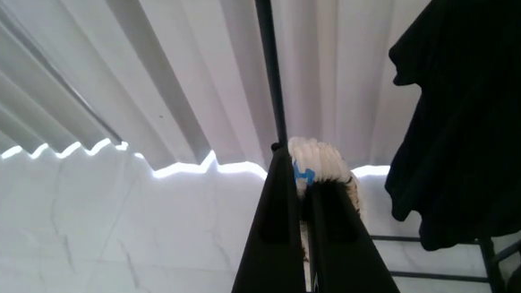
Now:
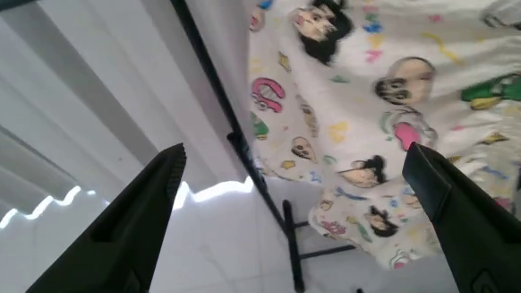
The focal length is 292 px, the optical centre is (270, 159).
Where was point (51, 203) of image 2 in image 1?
[78, 149]
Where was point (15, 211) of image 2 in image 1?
[47, 147]
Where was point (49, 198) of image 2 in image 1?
[77, 144]
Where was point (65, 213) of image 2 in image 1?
[92, 162]
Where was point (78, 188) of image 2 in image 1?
[107, 141]
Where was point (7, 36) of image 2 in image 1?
out of view
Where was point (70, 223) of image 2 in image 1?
[92, 174]
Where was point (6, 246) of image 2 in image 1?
[31, 181]
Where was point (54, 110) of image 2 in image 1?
[100, 66]
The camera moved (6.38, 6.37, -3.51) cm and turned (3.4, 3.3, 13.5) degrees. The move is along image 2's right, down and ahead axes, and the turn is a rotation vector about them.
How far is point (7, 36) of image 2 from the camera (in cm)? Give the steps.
In image 1: out of view, so can't triangulate
Estimated depth ≈ 81.9 cm
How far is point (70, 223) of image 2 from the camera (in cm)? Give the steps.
In image 1: (92, 174)
Lens distortion: small
Corrected for the turn = (92, 174) rotated by (-3.4, -3.3, -13.5) degrees = (77, 237)
Parallax in y = 237 − 223 = 14 px
Pixels from centre = 237 − 159 = 78 px
Depth = (focal length × move down − pixels from centre × move ahead) ÷ parallax = (292 × 6.37 − 78 × (-3.51)) ÷ 14 = (1860.04 − (-273.78)) ÷ 14 = 2133.82 ÷ 14 = 152.4 cm
